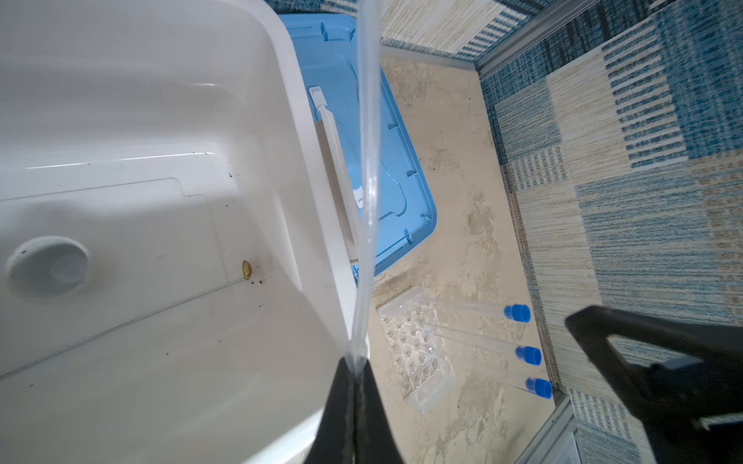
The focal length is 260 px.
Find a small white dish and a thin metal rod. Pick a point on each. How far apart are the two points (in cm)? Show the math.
Small white dish: at (48, 267), depth: about 20.8 cm
Thin metal rod: at (120, 326), depth: about 22.8 cm
Gap across the image: about 6.5 cm
Depth gap = 22.8 - 20.8 = 2.0 cm
Total distance = sqrt(gap across the image^2 + depth gap^2) = sqrt(6.5^2 + 2.0^2) = 6.8 cm
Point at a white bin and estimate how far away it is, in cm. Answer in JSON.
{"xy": [281, 120], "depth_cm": 16.6}
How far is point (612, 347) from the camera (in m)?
0.114
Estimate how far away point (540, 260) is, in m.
0.589
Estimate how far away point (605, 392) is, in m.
0.528
